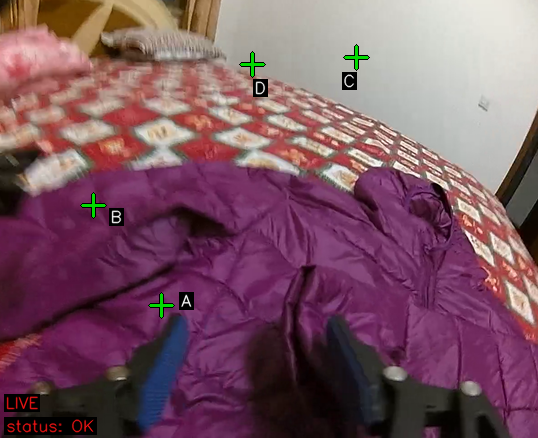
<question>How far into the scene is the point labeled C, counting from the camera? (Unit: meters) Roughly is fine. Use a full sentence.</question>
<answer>Seen from the camera, the point labeled C lies at a depth of 1.5 m.</answer>
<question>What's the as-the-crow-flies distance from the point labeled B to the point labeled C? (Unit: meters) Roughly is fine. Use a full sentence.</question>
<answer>A straight line from the point labeled B to the point labeled C would be 1.9 m long.</answer>
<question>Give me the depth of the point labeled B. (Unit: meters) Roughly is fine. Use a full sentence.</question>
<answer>From where the picture was taken, the point labeled B is about 0.2 m away.</answer>
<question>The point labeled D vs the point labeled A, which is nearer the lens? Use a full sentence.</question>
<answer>Of the two, the point labeled D and the point labeled A, the one nearest the camera is the point labeled A.</answer>
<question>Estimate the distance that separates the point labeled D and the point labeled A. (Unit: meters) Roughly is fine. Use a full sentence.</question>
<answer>The distance separating the point labeled D and the point labeled A is roughly 2.1 m.</answer>
